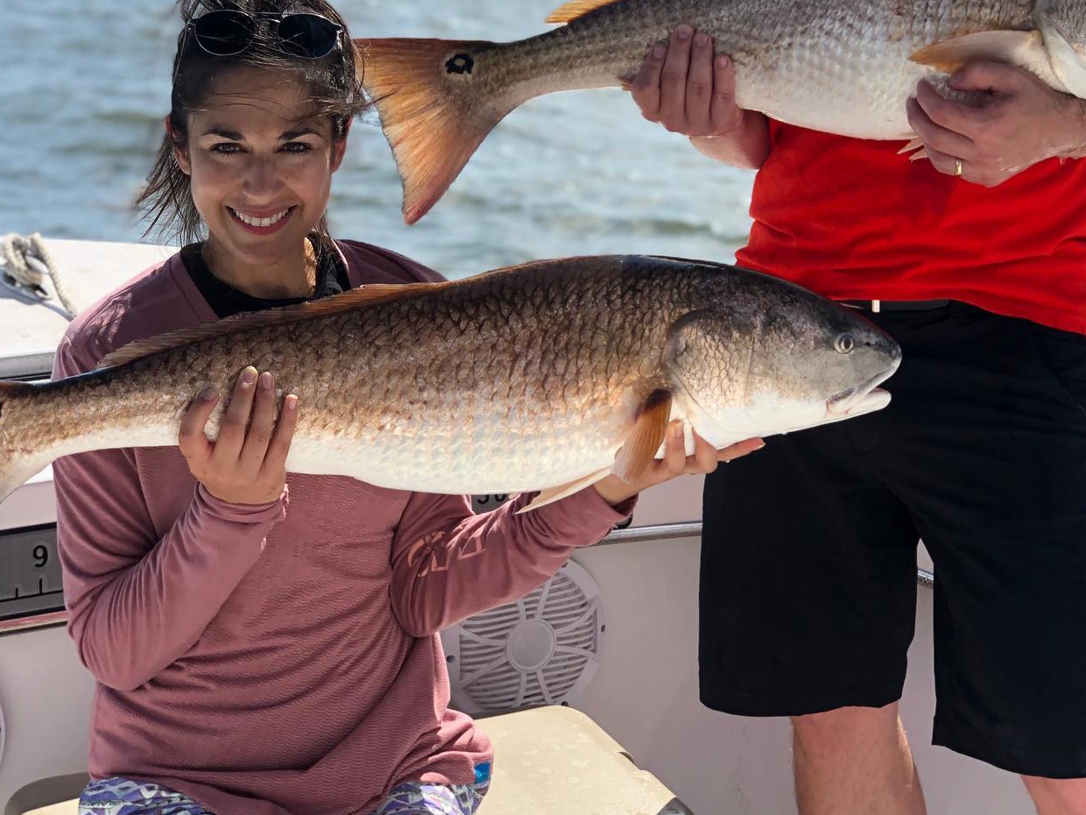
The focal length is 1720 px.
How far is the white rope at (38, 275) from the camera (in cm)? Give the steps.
Edge pixels: (32, 233), (73, 318)
Actual size ≈ 22.4 cm
Size in pixels = √((73 - 32)² + (318 - 233)²) = 94 px
Depth = focal length · actual size / size in pixels = 1720 · 22.4 / 94 = 409.9 cm
